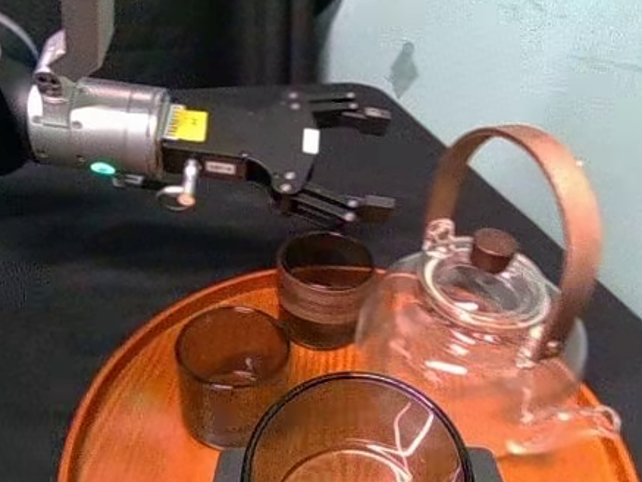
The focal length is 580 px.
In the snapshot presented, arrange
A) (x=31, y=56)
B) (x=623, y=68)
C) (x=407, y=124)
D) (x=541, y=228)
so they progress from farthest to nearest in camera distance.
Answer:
(x=407, y=124), (x=541, y=228), (x=623, y=68), (x=31, y=56)

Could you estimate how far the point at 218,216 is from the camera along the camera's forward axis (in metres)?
0.559

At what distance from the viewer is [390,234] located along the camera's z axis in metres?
0.552

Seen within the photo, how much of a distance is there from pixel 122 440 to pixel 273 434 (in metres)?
0.199

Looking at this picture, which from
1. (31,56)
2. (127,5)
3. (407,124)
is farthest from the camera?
(127,5)

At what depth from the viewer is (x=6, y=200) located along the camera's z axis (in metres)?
0.559

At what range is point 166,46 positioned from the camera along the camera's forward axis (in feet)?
3.158

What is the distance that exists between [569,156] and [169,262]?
333mm

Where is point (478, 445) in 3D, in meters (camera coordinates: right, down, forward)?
(0.092, 0.120, 0.326)

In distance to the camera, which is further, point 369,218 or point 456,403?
point 369,218

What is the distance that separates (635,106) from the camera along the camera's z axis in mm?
464

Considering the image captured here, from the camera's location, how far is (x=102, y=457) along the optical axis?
327mm

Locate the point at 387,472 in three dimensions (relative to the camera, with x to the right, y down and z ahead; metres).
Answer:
(0.023, 0.080, 0.193)

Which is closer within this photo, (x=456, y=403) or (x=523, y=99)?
(x=456, y=403)

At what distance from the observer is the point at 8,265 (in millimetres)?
478

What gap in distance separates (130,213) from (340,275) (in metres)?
0.235

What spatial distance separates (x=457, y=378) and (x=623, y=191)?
27.0 centimetres

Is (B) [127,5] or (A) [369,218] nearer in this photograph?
(A) [369,218]

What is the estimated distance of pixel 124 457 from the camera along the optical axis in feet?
1.075

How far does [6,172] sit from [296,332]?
0.721ft

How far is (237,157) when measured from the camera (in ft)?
1.230

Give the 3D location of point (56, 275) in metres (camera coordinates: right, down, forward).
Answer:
(-0.213, 0.028, 0.469)

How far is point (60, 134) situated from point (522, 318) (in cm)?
29.1
